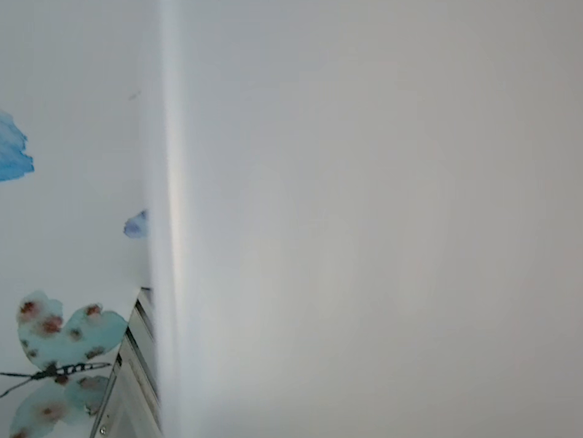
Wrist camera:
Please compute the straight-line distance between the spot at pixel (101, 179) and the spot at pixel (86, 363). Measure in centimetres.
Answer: 17.5 centimetres
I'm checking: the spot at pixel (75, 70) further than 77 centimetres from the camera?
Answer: no
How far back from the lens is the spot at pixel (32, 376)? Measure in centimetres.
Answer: 41.0 centimetres
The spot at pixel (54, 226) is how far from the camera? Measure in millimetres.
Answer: 379 millimetres
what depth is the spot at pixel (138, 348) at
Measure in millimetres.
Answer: 418 millimetres
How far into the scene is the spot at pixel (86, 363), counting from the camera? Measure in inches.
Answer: 17.1 inches
